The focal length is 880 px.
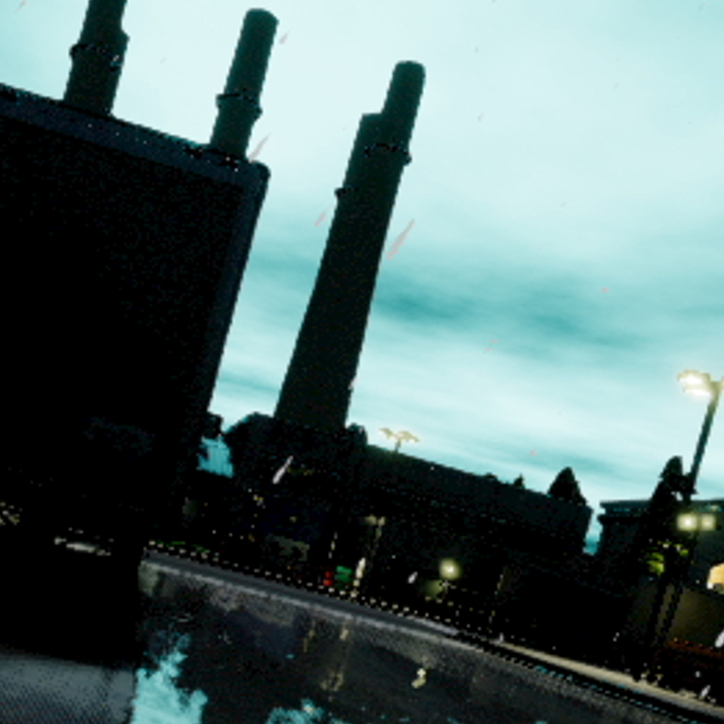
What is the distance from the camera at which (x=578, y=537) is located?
211ft

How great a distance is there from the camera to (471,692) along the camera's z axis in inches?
494

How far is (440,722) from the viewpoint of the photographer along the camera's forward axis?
8405 mm

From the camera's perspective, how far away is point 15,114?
6.86 m

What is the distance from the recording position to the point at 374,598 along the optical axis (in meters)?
51.4

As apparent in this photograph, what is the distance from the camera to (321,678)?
9309 millimetres

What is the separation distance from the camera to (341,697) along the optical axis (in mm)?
8199
